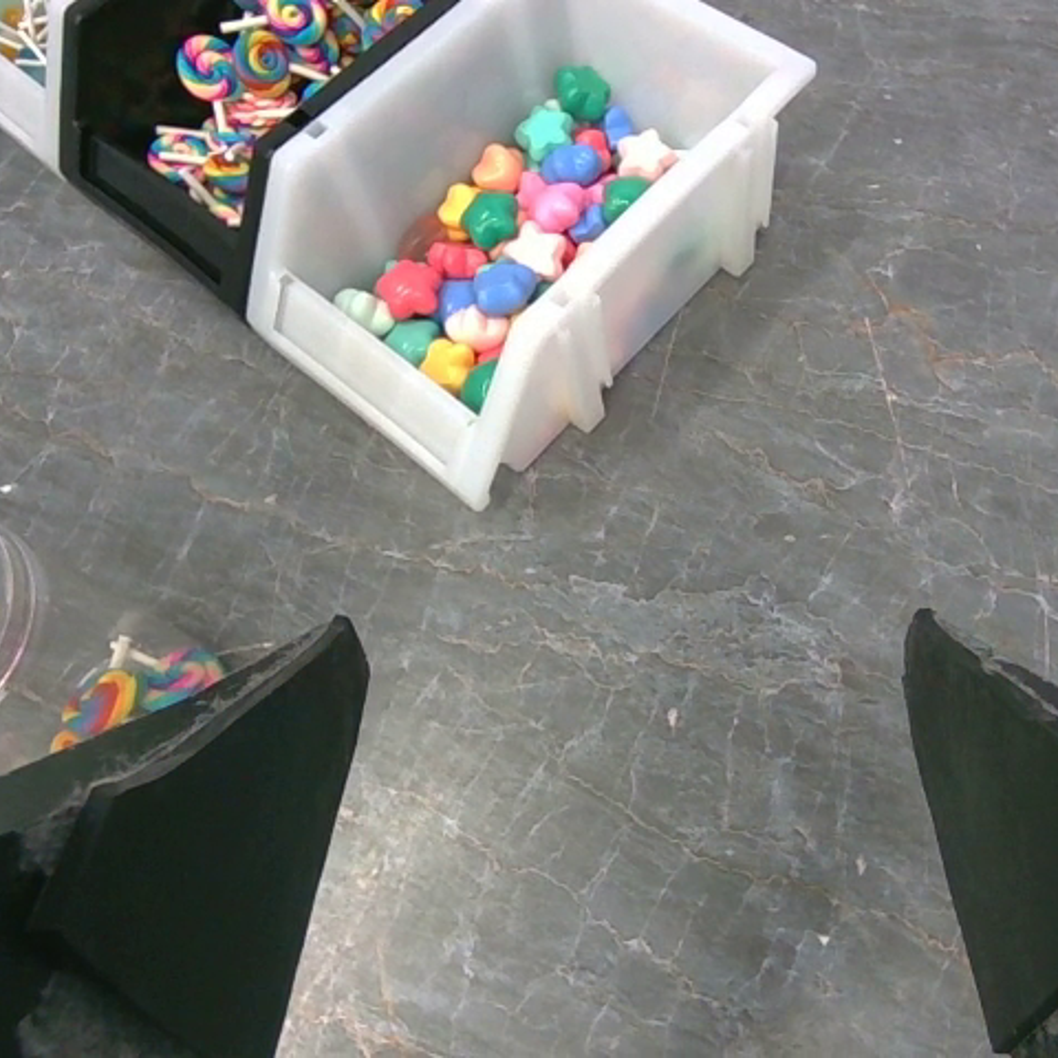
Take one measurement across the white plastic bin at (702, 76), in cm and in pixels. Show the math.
Real size ≈ 12.8 cm
Edge pixels: (394, 62), (664, 321)
Size in pixels = √((664 - 394)² + (321 - 62)²) = 374 px
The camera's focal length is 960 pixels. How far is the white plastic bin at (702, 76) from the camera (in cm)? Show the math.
Distance from the camera = focal length × real size / size in pixels = 960 × 12.8 / 374 = 32.9 cm
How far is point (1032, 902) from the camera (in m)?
0.101
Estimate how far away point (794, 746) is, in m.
0.303
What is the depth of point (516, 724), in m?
0.312
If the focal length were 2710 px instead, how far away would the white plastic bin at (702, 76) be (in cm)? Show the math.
Distance from the camera = focal length × real size / size in pixels = 2710 × 12.8 / 374 = 92.7 cm
